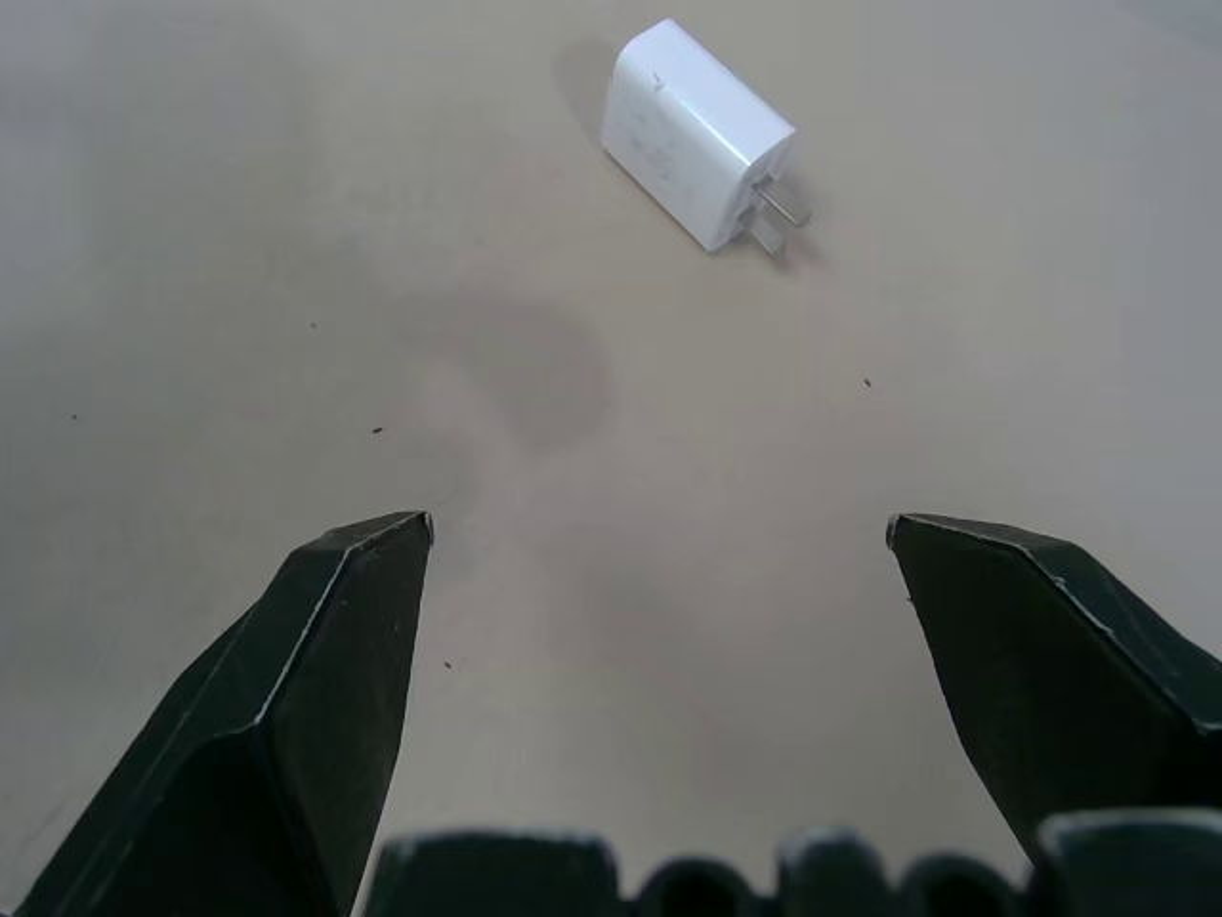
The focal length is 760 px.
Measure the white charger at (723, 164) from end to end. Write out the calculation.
Physical size: about 6.5 cm
Endpoints: (616, 67), (787, 222)
Size in pixels = sqrt((787 - 616)^2 + (222 - 67)^2) = 231 px
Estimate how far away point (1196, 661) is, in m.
0.062
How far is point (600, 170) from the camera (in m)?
0.219
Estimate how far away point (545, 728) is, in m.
0.155
